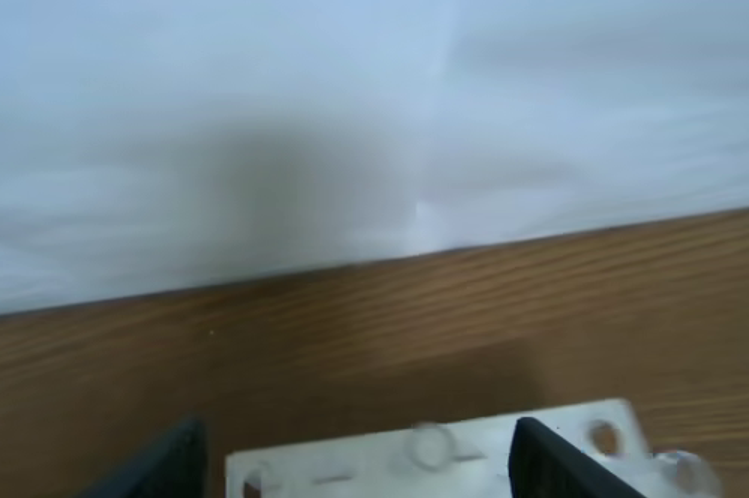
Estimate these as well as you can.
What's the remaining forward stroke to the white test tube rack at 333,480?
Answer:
Roughly 6.8 centimeters.
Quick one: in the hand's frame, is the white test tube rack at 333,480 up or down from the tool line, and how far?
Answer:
Down by 9.2 centimeters.
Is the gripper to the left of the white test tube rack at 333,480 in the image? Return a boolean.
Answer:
false
